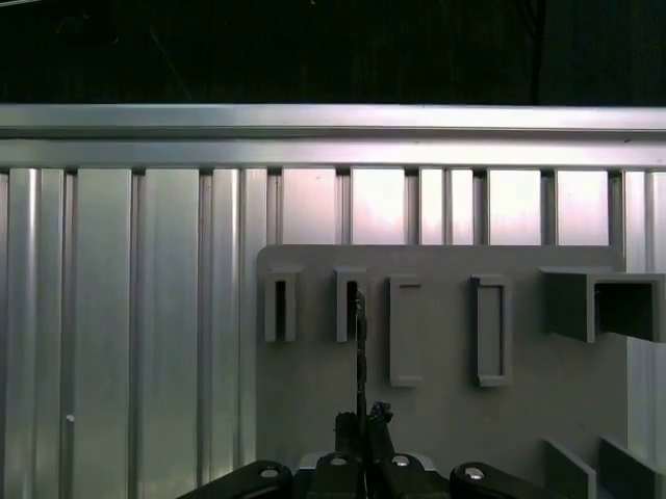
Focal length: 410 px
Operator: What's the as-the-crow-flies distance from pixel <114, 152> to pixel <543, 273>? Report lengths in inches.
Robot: 10.0 inches.
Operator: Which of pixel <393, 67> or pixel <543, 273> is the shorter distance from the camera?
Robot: Pixel <543, 273>.
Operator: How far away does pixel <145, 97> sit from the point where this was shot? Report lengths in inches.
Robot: 41.5 inches.
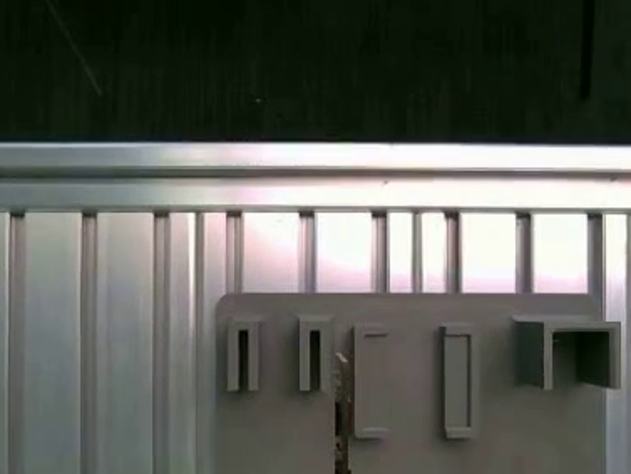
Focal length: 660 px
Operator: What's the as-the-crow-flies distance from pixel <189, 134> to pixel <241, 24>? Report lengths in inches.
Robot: 8.6 inches.
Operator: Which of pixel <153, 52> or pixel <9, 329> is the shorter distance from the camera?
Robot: Pixel <9, 329>.
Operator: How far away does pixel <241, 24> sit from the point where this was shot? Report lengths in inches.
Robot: 48.1 inches.
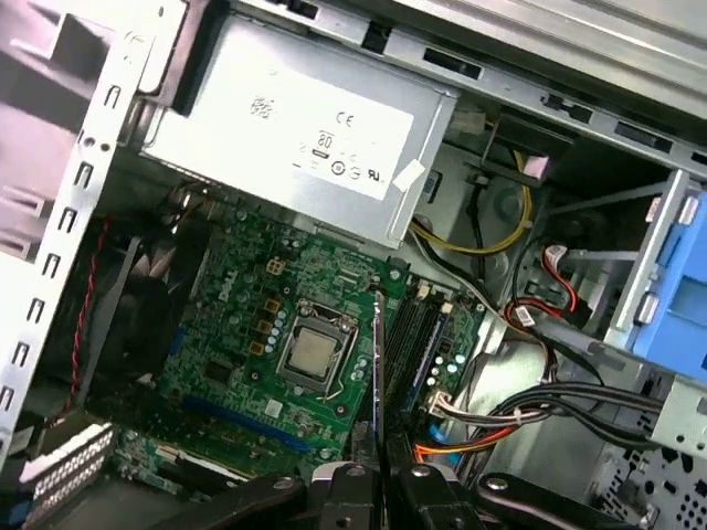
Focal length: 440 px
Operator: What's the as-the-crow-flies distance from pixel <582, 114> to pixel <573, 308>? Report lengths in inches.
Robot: 5.0 inches.
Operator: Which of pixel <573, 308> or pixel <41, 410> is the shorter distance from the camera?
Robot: Pixel <41, 410>.
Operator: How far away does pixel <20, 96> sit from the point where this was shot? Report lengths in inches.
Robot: 11.5 inches.
